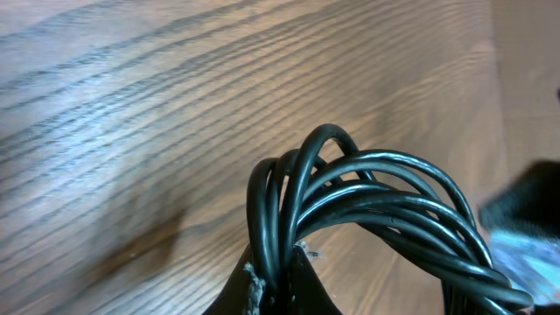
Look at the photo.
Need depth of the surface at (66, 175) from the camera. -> 12.0 centimeters
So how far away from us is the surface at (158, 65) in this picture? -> 14.8 centimeters
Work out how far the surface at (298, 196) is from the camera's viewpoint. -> 9.0 centimeters
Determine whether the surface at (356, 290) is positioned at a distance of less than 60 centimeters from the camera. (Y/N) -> Y
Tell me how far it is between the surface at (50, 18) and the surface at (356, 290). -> 29.3 centimeters
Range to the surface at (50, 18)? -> 11.8 centimeters
